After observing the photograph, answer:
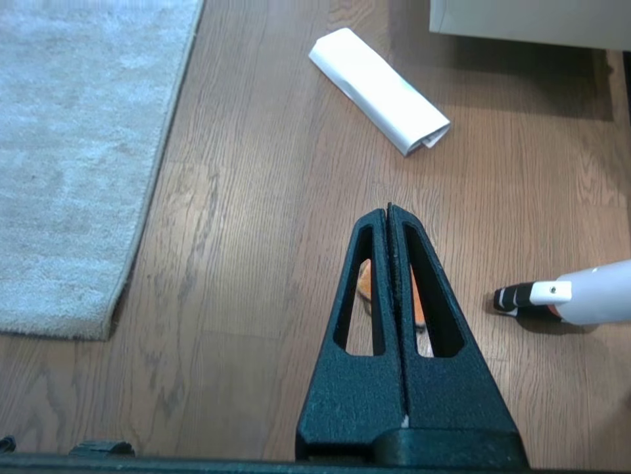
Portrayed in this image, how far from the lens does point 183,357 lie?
27.24 inches

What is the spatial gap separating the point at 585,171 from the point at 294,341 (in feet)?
2.025

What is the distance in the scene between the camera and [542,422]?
619 millimetres

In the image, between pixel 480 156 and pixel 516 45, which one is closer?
pixel 480 156

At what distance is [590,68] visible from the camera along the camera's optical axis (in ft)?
2.717

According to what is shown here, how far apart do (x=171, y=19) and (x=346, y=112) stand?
423 millimetres

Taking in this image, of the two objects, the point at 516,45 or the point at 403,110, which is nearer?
the point at 403,110

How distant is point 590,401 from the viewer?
0.623 metres

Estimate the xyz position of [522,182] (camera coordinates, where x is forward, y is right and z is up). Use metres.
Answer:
(0.754, 0.383, 0.102)

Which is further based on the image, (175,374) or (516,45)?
(516,45)

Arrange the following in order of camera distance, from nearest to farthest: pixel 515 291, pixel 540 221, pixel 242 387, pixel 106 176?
pixel 515 291
pixel 242 387
pixel 540 221
pixel 106 176

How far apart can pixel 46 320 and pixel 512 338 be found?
0.740 m

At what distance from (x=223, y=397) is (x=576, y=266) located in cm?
62.5

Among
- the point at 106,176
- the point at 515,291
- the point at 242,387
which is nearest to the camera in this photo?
the point at 515,291

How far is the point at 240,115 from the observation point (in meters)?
0.827

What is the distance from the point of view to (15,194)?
0.793 metres

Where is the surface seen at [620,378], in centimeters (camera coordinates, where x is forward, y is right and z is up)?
(63.1, 48.4, -22.5)

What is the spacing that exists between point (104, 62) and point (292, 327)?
0.645 metres

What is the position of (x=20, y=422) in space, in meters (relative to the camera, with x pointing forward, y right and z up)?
(0.680, -0.445, -0.281)

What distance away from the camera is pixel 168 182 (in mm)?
790

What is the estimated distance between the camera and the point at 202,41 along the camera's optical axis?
0.886 metres

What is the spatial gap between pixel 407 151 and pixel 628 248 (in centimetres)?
43.0

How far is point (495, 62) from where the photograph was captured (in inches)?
33.12
